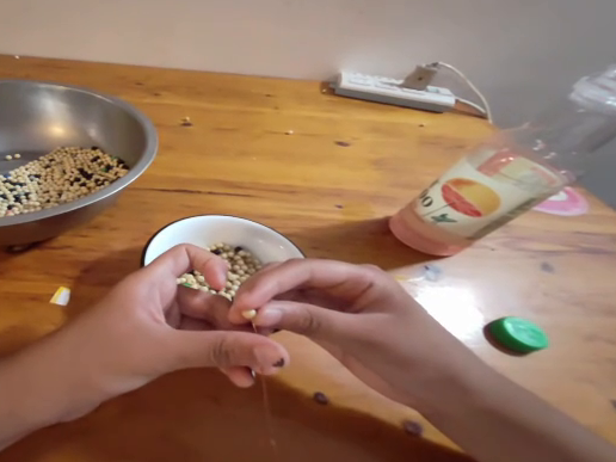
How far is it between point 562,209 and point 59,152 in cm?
54.0

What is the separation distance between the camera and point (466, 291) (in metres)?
0.38

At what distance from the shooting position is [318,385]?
0.26 metres

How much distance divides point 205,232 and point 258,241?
0.139 ft

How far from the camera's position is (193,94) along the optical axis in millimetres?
502

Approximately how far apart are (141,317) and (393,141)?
47.8cm

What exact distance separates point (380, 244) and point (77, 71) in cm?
52.7

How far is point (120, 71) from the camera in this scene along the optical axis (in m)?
0.51

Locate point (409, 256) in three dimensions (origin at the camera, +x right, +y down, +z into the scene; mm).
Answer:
(80, 28, 390)

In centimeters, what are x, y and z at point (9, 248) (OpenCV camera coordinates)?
(-21.8, 2.3, 23.0)

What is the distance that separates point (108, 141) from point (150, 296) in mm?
223

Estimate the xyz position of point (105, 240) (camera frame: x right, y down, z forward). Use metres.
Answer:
(-0.158, 0.013, 0.272)

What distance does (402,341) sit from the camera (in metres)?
0.19

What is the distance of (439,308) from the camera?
352 millimetres

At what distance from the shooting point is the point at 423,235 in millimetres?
382

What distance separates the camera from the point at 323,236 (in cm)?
36.5

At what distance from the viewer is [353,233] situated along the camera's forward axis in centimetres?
38.4

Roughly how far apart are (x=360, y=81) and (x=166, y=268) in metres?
0.58

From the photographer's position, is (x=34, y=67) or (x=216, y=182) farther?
(x=34, y=67)
